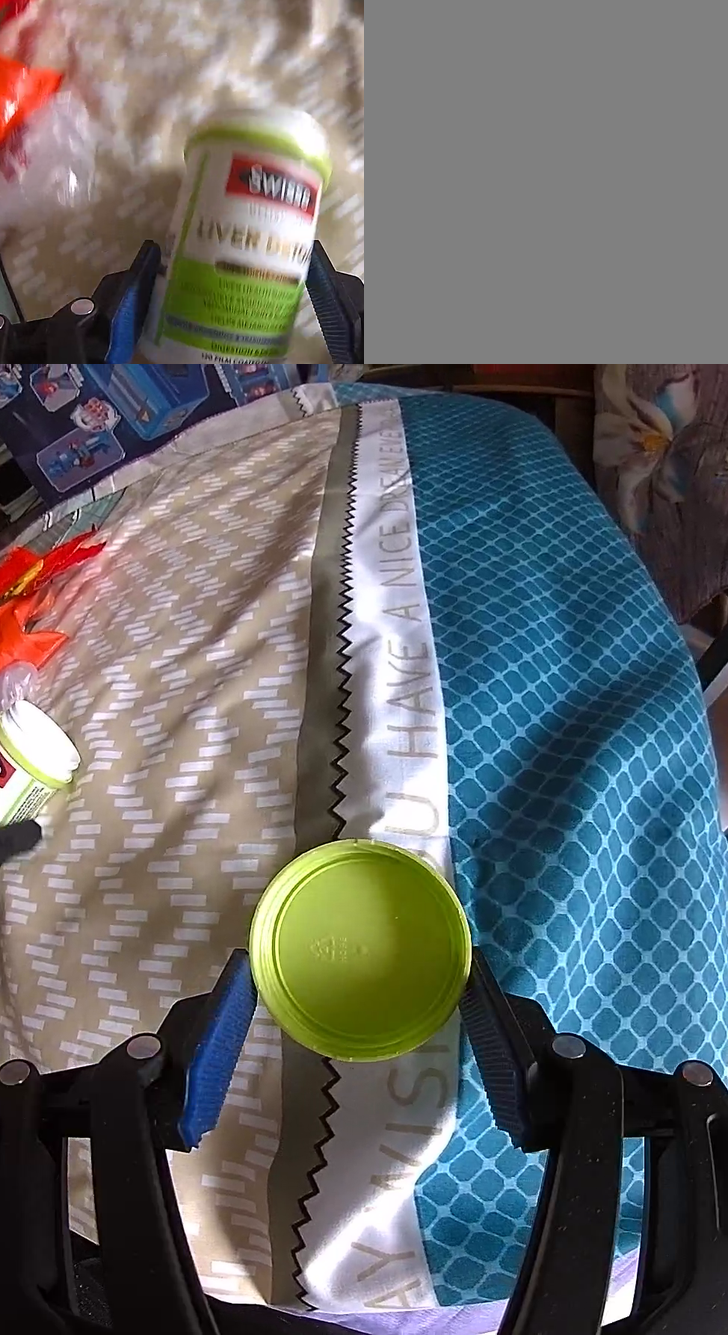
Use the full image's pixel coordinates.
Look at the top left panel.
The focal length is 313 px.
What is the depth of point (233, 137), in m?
0.094
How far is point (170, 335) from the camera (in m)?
0.081
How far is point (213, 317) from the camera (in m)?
0.079
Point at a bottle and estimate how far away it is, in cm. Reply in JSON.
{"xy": [249, 247], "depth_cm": 8.4}
